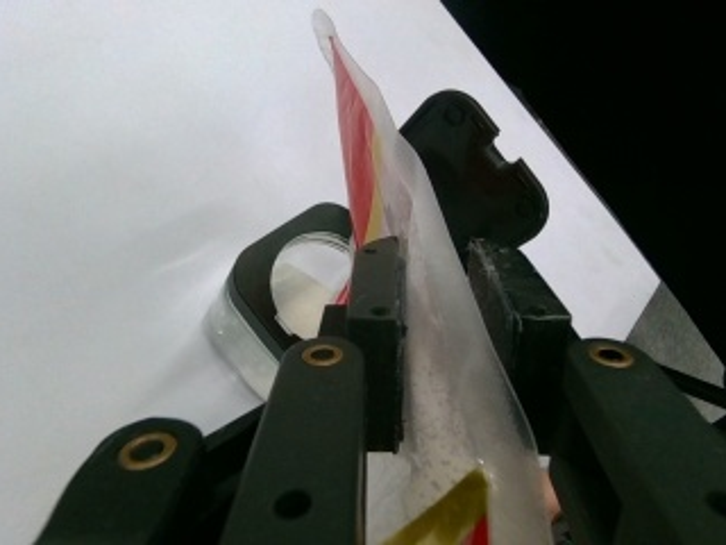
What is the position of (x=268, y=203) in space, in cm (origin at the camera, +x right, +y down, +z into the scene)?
(-6.1, -4.5, 32.3)

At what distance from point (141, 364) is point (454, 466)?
22.3 centimetres

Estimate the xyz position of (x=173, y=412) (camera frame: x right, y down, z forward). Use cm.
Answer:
(-9.7, 7.2, 25.7)

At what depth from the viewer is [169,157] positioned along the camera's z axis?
0.997 ft

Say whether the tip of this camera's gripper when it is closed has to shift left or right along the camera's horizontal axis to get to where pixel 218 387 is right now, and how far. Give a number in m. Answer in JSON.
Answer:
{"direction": "left", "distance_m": 0.093}

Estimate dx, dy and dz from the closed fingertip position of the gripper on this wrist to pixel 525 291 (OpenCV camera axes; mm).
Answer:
(14, 1, -23)

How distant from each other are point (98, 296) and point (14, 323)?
0.04 meters

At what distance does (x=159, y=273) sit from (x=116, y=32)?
16.3cm

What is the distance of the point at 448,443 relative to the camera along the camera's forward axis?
79 millimetres

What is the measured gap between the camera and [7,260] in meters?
0.25

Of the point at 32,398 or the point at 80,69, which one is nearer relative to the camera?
the point at 32,398

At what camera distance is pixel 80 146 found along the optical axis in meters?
0.28

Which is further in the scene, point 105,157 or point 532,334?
point 105,157

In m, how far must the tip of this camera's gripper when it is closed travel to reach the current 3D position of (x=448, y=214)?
0.11

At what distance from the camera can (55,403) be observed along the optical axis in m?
0.24

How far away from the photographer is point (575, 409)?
0.07 meters

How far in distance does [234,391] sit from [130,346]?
0.192 feet

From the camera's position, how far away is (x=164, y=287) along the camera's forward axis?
277mm

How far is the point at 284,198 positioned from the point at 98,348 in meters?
0.14

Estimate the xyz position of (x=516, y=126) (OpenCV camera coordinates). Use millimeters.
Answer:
(145, -139, 459)

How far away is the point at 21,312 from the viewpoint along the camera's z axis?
0.804ft

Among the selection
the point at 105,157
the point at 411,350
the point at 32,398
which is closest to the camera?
the point at 411,350

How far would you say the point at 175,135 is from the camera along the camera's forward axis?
0.31m

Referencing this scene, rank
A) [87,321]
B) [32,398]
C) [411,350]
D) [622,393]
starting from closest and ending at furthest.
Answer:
[622,393] → [411,350] → [32,398] → [87,321]

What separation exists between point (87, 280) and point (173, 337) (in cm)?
5.2

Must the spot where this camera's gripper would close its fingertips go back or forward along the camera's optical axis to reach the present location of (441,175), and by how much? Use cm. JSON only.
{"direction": "forward", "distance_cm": 10.0}

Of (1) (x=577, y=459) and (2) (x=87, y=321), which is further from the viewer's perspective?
(2) (x=87, y=321)
